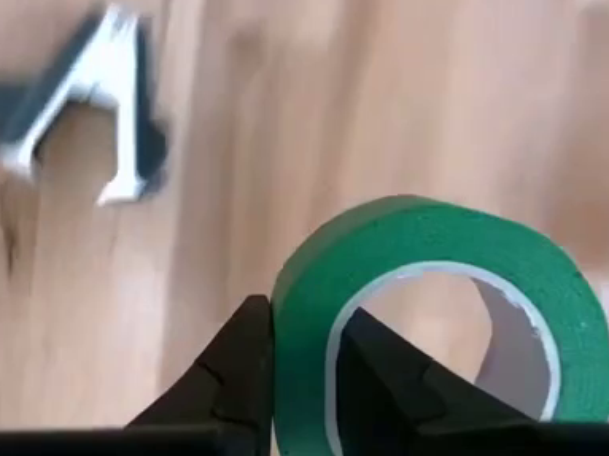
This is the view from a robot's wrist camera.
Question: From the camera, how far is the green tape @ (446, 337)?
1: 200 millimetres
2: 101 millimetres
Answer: 1

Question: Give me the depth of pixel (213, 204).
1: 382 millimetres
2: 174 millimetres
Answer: 2

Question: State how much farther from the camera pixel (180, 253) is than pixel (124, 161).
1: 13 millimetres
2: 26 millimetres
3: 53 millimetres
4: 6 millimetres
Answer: 2

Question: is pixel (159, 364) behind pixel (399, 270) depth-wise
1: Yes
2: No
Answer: 1

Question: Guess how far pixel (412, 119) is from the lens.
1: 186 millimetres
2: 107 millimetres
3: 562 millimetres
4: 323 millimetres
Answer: 1

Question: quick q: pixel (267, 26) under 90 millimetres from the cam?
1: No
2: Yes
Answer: 1

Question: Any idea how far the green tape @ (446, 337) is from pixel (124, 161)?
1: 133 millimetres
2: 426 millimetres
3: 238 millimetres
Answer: 1

